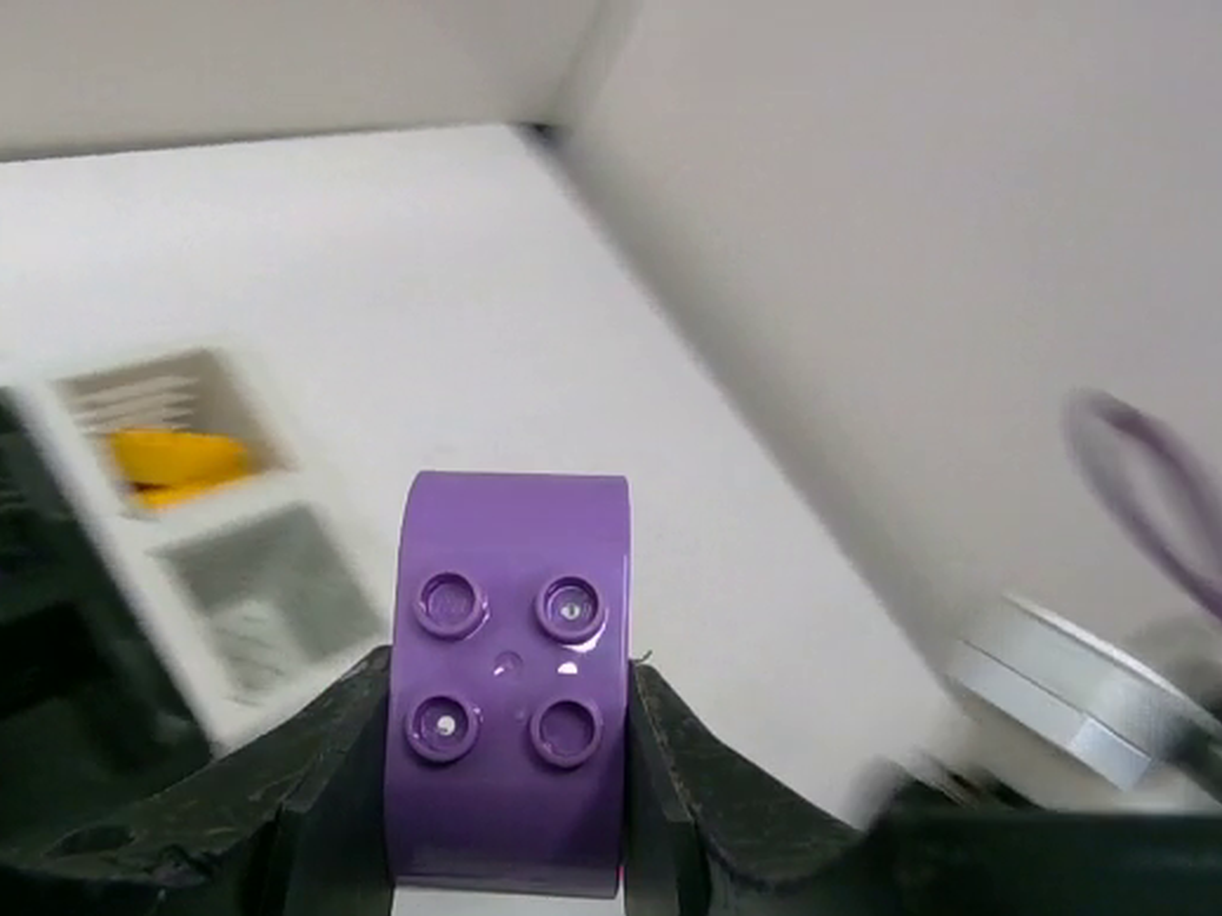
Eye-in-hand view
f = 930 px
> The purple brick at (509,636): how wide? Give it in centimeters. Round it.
3 cm.
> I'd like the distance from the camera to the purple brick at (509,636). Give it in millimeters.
122 mm.
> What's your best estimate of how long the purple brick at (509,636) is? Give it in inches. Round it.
2 in.
